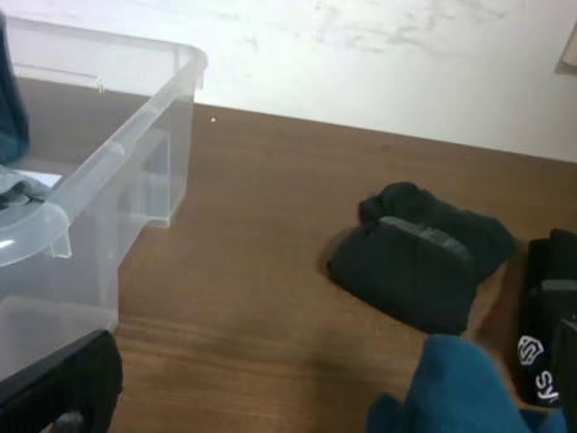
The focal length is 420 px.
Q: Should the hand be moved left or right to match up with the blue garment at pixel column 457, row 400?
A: Right.
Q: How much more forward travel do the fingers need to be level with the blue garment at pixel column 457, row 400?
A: 4.0 centimetres.
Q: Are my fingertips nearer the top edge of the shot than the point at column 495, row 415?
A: Yes.
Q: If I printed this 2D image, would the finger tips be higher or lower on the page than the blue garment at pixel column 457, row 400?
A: Higher.
